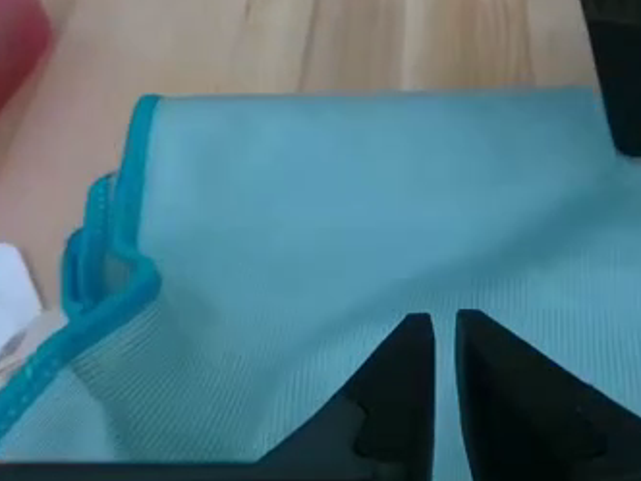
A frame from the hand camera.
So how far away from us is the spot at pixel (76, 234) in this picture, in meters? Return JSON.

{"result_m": 0.191}

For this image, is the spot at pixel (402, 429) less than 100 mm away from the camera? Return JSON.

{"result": true}

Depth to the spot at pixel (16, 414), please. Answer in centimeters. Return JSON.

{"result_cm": 15.8}

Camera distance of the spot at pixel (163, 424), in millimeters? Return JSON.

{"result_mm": 154}

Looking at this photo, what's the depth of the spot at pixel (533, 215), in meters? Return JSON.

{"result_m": 0.168}

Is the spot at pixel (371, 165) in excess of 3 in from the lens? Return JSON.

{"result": true}

